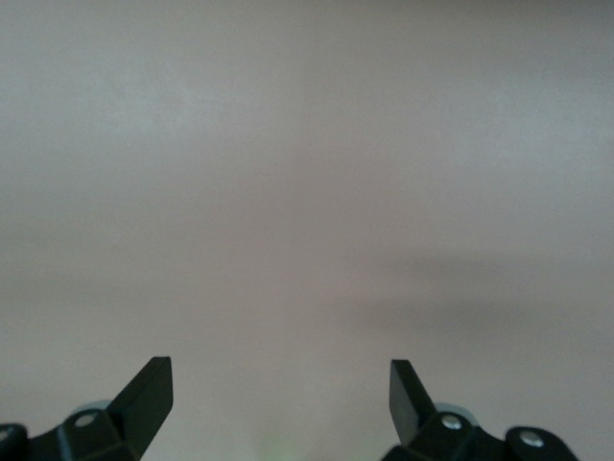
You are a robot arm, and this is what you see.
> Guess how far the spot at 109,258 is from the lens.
About 58.9 cm.
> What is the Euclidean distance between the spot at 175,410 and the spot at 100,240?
About 31.5 cm.
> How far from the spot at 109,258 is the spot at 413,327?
About 50.5 cm.
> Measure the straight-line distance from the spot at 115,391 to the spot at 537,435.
About 69.7 cm.
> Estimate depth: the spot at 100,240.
About 58.3 cm.
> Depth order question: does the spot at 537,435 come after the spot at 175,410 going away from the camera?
No.
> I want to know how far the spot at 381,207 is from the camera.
About 57.8 cm.
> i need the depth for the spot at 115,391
About 62.9 cm.
